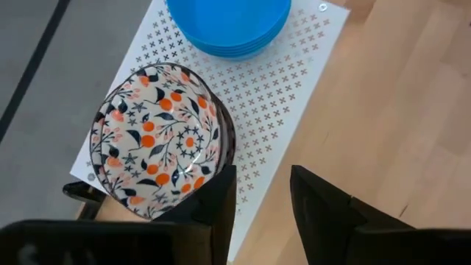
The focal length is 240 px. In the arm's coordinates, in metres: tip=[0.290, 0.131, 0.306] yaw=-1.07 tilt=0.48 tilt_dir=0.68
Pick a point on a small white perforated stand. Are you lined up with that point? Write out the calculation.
Small white perforated stand: pixel (262, 85)
Spot straight below the gripper: (260, 170)
Offset right in the picture ≈ 0.003 m
Offset up in the picture ≈ 0.097 m
Picture right, in the arm's axes = (cos(yaw), sin(yaw)) = (cos(-1.07), sin(-1.07)) = (0.480, -0.877)
Picture up, in the arm's axes = (-sin(yaw), cos(yaw)) = (0.877, 0.480)
Move = offset right × picture right + offset up × picture up = 0.003 × (0.480, -0.877) + 0.097 × (0.877, 0.480) = (0.087, 0.044) m
Target = tip + move = (0.290, 0.131) + (0.087, 0.044) = (0.377, 0.175) m
Distance to move = √(0.087² + 0.044²) = 0.097 m
Lined up (within 0.02 m)? 0.097 ≥ 0.02, so no
